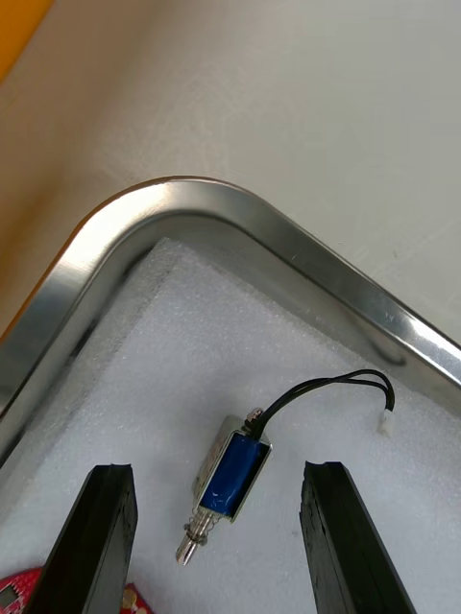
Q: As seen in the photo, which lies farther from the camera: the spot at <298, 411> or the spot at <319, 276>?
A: The spot at <298, 411>.
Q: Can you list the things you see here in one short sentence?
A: A small blue and silver component with black wires and a white connector lies on white padding in a metal tray, with two black gripper fingers and part of a red object at the bottom edge.
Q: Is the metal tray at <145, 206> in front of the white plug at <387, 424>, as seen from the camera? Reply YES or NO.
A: YES.
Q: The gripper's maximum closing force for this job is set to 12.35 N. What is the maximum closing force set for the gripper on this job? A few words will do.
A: 12.35 N
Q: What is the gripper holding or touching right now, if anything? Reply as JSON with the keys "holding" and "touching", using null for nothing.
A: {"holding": null, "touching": null}
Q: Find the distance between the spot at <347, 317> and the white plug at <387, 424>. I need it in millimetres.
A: Roughly 58 mm.
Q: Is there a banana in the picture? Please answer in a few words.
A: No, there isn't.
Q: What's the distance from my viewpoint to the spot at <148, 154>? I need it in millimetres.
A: Roughly 134 mm.
